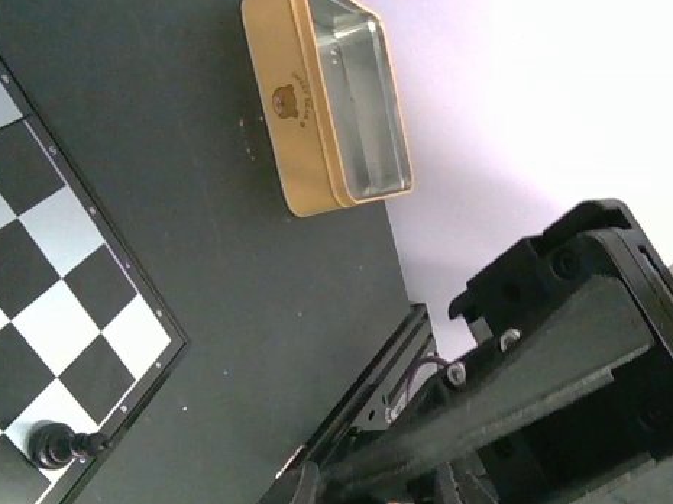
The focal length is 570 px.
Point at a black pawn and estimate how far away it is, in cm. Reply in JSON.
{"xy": [57, 445], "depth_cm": 23.3}
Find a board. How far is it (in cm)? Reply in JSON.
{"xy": [47, 328], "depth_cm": 24.5}
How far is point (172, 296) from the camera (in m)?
0.340
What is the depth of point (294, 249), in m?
0.478
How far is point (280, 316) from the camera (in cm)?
44.7
